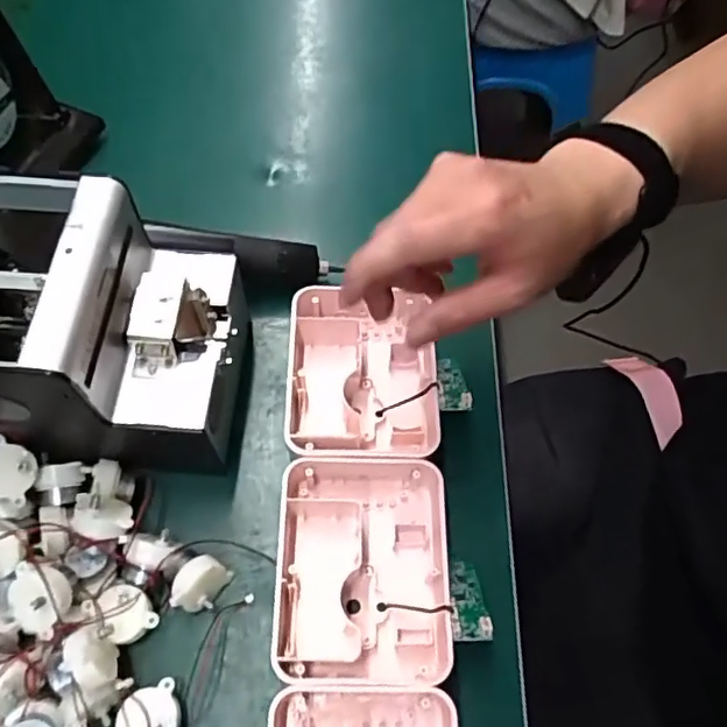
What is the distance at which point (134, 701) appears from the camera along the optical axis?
352mm

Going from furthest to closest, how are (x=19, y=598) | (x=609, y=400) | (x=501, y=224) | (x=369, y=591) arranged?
(x=609, y=400) → (x=369, y=591) → (x=19, y=598) → (x=501, y=224)

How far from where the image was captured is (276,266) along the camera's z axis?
1.580ft

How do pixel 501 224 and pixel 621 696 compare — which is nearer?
pixel 501 224

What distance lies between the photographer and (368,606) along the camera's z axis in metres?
0.396

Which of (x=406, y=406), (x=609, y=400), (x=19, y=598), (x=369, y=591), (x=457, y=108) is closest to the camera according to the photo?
(x=19, y=598)

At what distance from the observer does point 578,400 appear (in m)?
0.561

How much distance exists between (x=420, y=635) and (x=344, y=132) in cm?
66.5

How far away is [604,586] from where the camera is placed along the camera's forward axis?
441 mm

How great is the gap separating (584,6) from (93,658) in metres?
0.994

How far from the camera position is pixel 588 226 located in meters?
0.339

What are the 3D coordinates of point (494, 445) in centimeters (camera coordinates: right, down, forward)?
(9.3, 5.9, 46.4)

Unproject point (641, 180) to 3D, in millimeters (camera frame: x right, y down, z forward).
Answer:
(149, -98, 348)

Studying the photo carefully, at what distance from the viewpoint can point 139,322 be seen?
371mm

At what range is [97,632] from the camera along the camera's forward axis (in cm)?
35.1

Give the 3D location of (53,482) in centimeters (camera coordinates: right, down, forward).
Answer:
(-19.3, 7.4, 40.4)

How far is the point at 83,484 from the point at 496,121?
1.251m

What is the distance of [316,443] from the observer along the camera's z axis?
0.407m

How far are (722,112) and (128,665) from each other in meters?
0.476

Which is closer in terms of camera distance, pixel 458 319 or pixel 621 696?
pixel 458 319

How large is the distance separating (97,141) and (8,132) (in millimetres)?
77

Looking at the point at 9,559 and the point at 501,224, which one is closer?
the point at 501,224

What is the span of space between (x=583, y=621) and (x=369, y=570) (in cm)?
15.2
